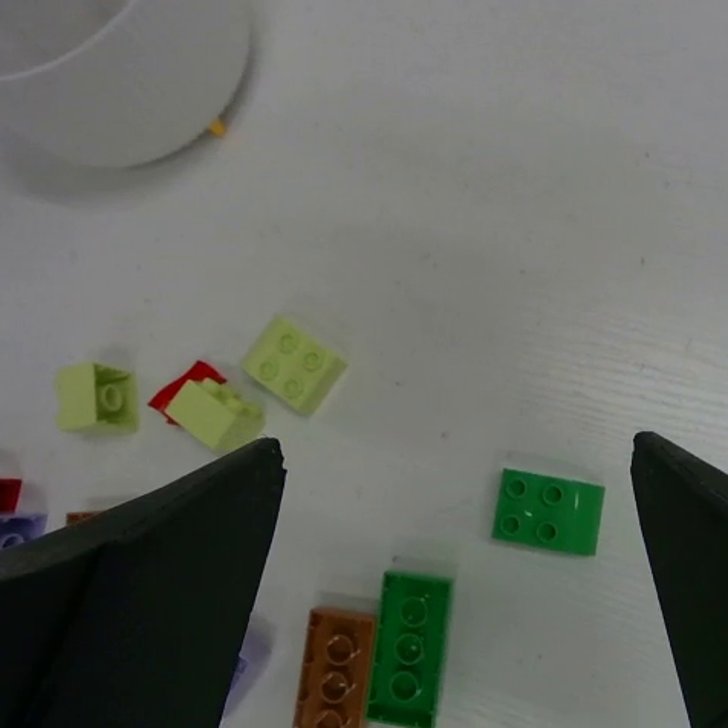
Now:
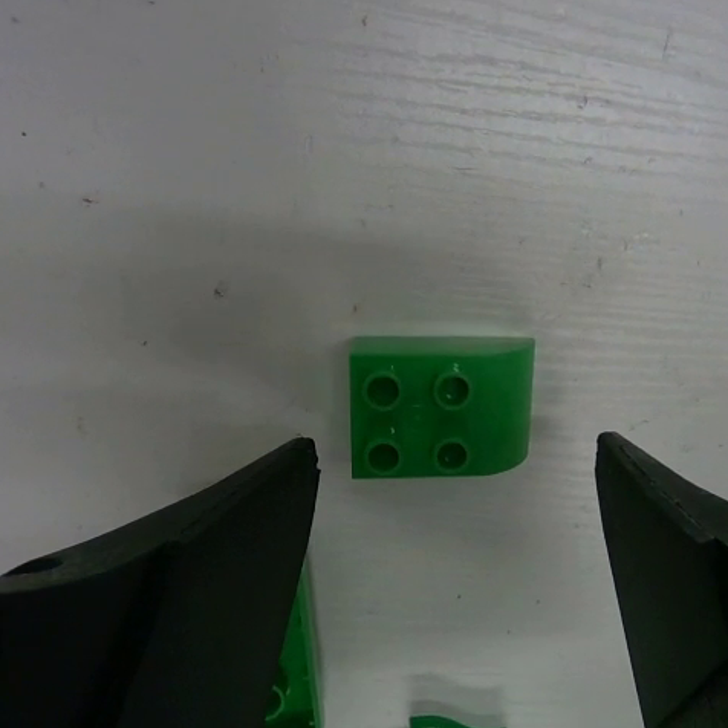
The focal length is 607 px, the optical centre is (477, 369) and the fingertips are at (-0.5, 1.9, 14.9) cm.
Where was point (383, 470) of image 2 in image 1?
[509, 532]
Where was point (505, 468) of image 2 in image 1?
[580, 554]
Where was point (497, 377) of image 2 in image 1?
[578, 495]
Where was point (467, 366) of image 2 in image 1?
[562, 484]
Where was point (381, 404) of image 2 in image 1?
[514, 494]
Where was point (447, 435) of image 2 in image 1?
[546, 519]
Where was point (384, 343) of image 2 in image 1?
[523, 472]
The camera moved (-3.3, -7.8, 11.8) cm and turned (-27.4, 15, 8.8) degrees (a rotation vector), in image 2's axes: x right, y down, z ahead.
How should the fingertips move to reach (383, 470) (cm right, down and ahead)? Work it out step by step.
Match in image 1: (509, 532)
Lens distortion: small
Corrected for the turn = (509, 532) rotated by (27.4, -15, -8.8) degrees = (348, 241)
Shift in y = 241 - 470 = -229 px
Pixels from centre = 241 - 369 = -128 px
Depth = (focal length × move down - pixels from centre × move ahead) / shift = (607 × (-7.8) - (-128) × 11.8) / (-229) = (-4734.6 - (-1510.4)) / (-229) = -3224.2 / (-229) = 14.1 cm
Right of the camera = (x - centre x) × depth / focal length = (383 - 477) × 14.1 / 607 = -2.2 cm
Down from the camera = (y - centre y) × depth / focal length = (470 - 369) × 14.1 / 607 = 2.3 cm
Offset = (right, down, depth) - fingertips = (-2.2, 2.3, 14.1) - (-0.5, 1.9, 14.9) = (-1.7, 0.4, -0.8) cm
Between the fingers? yes
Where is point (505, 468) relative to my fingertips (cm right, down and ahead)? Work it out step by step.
Match in image 1: (580, 554)
Lens distortion: small
Corrected for the turn = (580, 554) rotated by (27.4, -15, -8.8) degrees = (421, 251)
Shift in y = 251 - 468 = -217 px
Pixels from centre = 251 - 369 = -118 px
Depth = (focal length × move down - pixels from centre × move ahead) / shift = (607 × (-7.8) - (-118) × 11.8) / (-217) = (-4734.6 - (-1392.4)) / (-217) = -3342.2 / (-217) = 15.4 cm
Right of the camera = (x - centre x) × depth / focal length = (505 - 477) × 15.4 / 607 = 0.7 cm
Down from the camera = (y - centre y) × depth / focal length = (468 - 369) × 15.4 / 607 = 2.5 cm
Offset = (right, down, depth) - fingertips = (0.7, 2.5, 15.4) - (-0.5, 1.9, 14.9) = (1.2, 0.6, 0.5) cm
Between the fingers? yes
